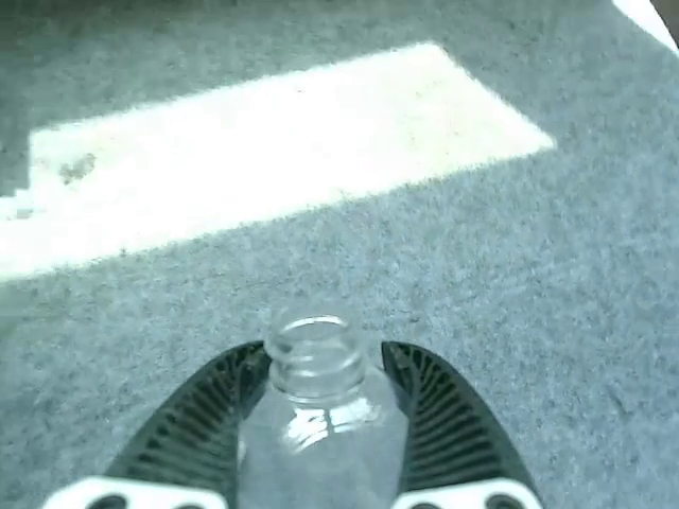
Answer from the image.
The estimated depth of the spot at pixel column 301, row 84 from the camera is 28.0 cm.
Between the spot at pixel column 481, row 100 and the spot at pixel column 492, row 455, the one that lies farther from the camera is the spot at pixel column 481, row 100.
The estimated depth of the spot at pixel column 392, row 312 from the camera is 25.0 cm.
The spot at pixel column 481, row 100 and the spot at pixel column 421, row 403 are 24.6 cm apart.
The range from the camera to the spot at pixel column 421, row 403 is 9.8 cm.
